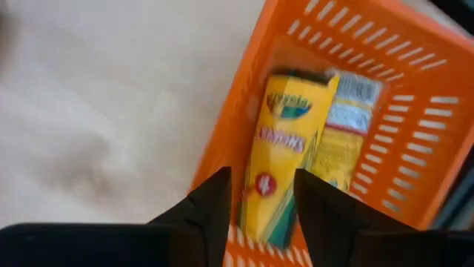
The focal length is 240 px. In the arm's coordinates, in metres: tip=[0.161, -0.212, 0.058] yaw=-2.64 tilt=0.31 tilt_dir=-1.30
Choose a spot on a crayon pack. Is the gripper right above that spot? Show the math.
Crayon pack: pixel (285, 149)
Where the gripper would land: (249, 164)
Offset right in the image ~ 0.021 m
Offset up in the image ~ 0.011 m
Image right, in the arm's axes = (cos(yaw), sin(yaw)) = (cos(-2.64), sin(-2.64)) = (-0.877, -0.481)
Image up, in the arm's axes = (-sin(yaw), cos(yaw)) = (0.481, -0.877)
Move = offset right * image right + offset up * image up = 0.021 * (-0.877, -0.481) + 0.011 * (0.481, -0.877) = (-0.013, -0.020) m
New position = tip + move = (0.161, -0.212) + (-0.013, -0.020) = (0.148, -0.232) m
Distance to move = sqrt((-0.013)**2 + (-0.020)**2) = 0.024 m
Lined up (within 0.02 m)? 0.024 >= 0.02, so no
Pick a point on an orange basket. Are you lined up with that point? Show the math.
Orange basket: pixel (355, 89)
Where the gripper would land: (249, 164)
Offset right in the image ~ 0.074 m
Offset up in the image ~ 0.050 m
Image right, in the arm's axes = (cos(yaw), sin(yaw)) = (cos(-2.64), sin(-2.64)) = (-0.877, -0.481)
Image up, in the arm's axes = (-sin(yaw), cos(yaw)) = (0.481, -0.877)
Move = offset right * image right + offset up * image up = 0.074 * (-0.877, -0.481) + 0.050 * (0.481, -0.877) = (-0.041, -0.079) m
New position = tip + move = (0.161, -0.212) + (-0.041, -0.079) = (0.120, -0.291) m
Distance to move = sqrt((-0.041)**2 + (-0.079)**2) = 0.089 m
Lined up (within 0.02 m)? 0.089 >= 0.02, so no
